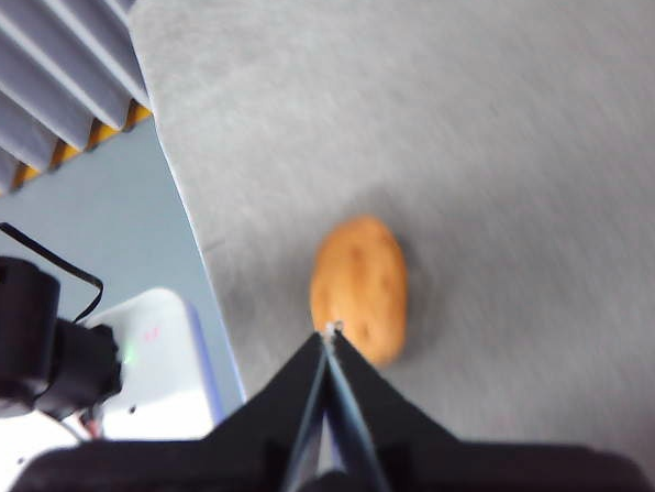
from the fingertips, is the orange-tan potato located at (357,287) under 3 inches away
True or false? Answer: false
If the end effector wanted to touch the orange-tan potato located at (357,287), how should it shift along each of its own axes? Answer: 0.7 inches right, 2.4 inches down, 6.2 inches forward
